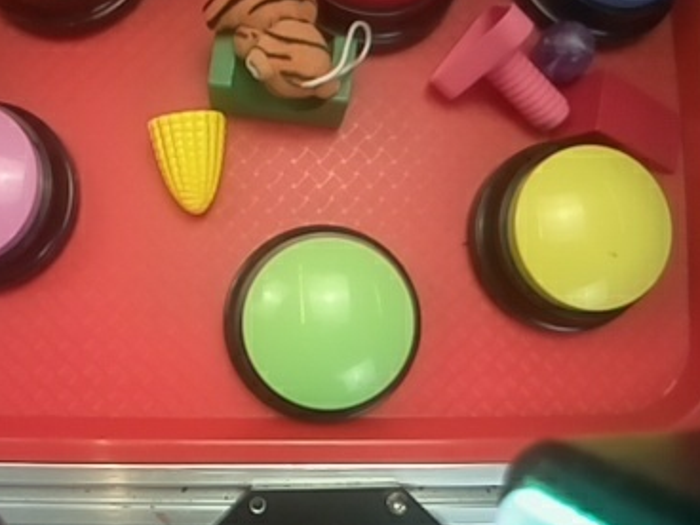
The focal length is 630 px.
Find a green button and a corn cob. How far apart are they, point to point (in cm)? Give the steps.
Green button: pixel (326, 320), depth ≈ 25.4 cm
Corn cob: pixel (191, 160), depth ≈ 26.5 cm
Offset in the image plane ≈ 8.8 cm
Depth offset = 26.5 - 25.4 = 1.1 cm
Total distance = √(offset in the image plane² + depth offset²) = √(8.8² + 1.1²) = 8.9 cm
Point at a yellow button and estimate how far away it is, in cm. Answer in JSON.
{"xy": [590, 229], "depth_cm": 25.4}
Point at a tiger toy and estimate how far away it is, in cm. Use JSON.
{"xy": [280, 31], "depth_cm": 24.4}
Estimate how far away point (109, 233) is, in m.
0.286
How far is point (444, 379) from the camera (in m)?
0.286
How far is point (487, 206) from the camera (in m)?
0.274
